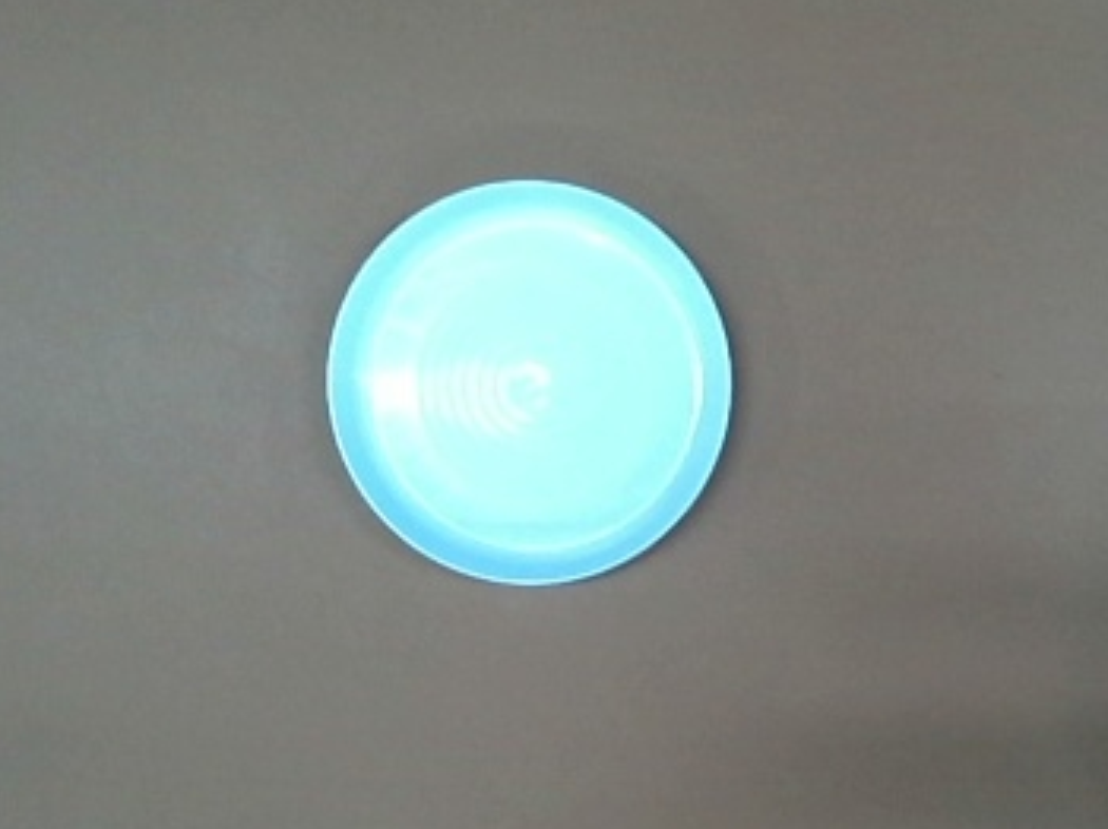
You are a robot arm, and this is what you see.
Query: Does the width of the blue plate exceed 300 millimetres? Reply YES or NO.
Result: NO
